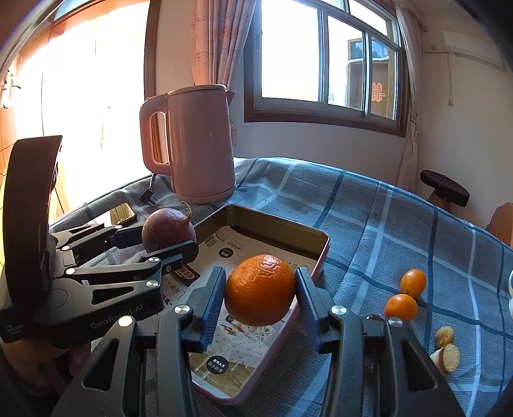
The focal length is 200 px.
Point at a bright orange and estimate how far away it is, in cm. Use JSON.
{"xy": [260, 290], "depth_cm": 9.9}
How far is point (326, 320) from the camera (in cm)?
7.1
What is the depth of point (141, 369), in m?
0.050
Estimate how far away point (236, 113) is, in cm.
98.3
